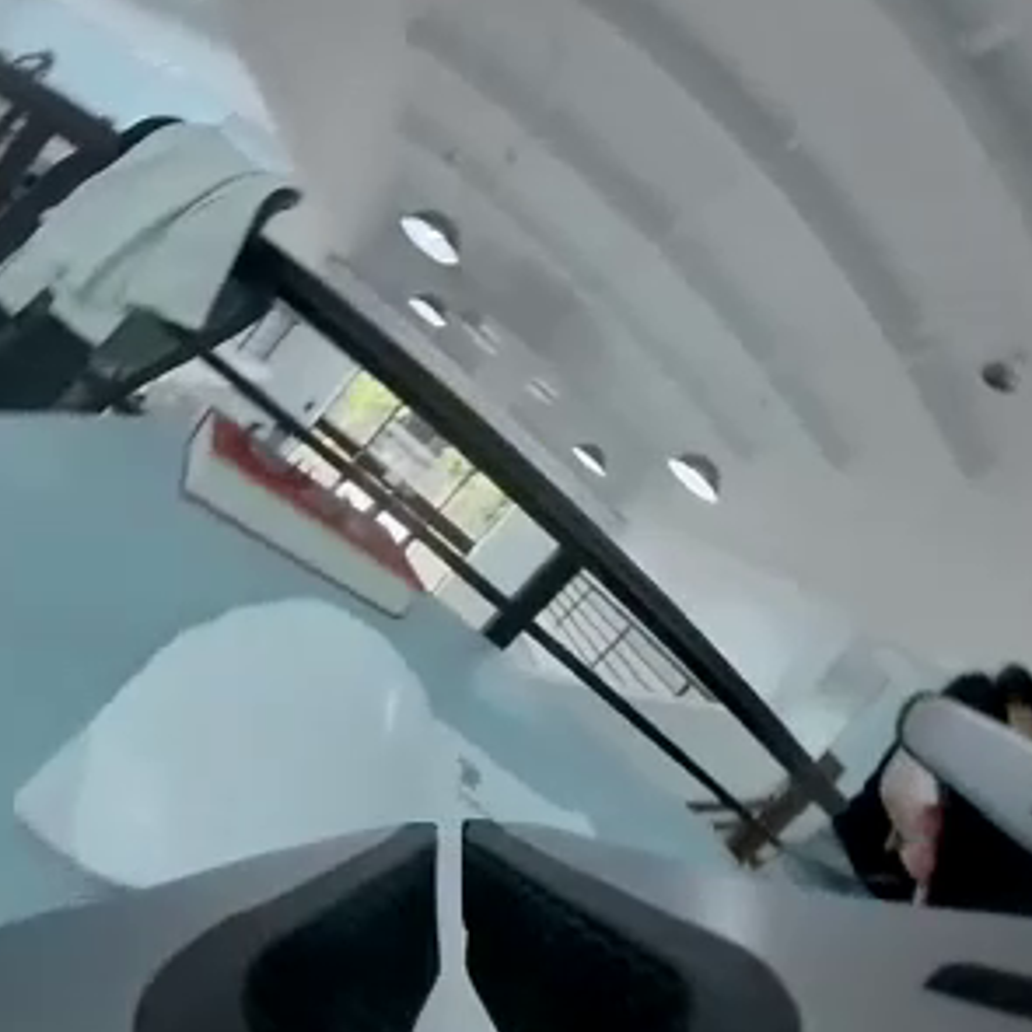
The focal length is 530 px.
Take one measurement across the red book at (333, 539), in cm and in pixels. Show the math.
Actual span ≈ 27.6 cm
Endpoints: (190, 444), (414, 593)
Apparent span = √((414 - 190)² + (593 - 444)²) = 269 px
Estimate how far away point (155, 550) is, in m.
0.330
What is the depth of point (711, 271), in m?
3.732
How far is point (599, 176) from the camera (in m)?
3.582
